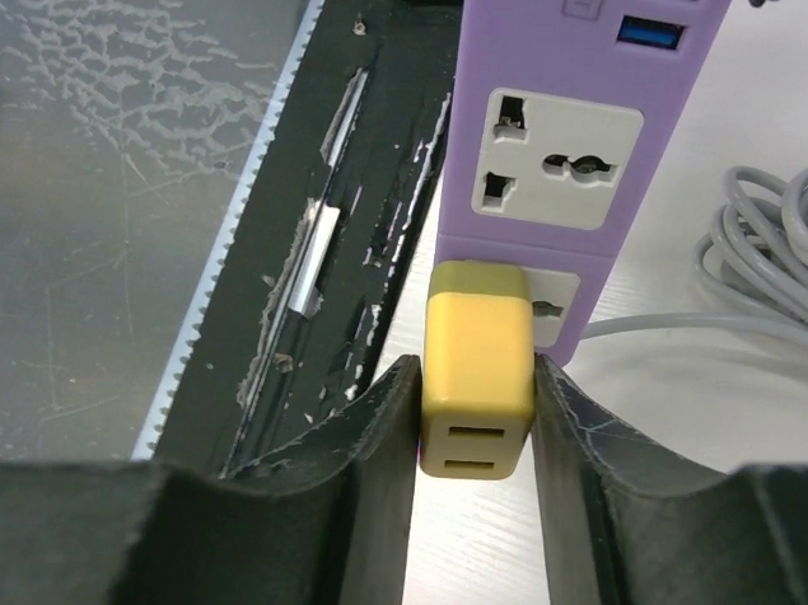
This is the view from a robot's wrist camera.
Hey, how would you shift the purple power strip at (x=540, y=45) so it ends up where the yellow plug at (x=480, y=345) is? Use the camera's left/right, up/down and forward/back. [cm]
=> 1.1 cm to the left, 6.0 cm down, 2.4 cm forward
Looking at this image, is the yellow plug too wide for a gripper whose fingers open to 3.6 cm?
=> no
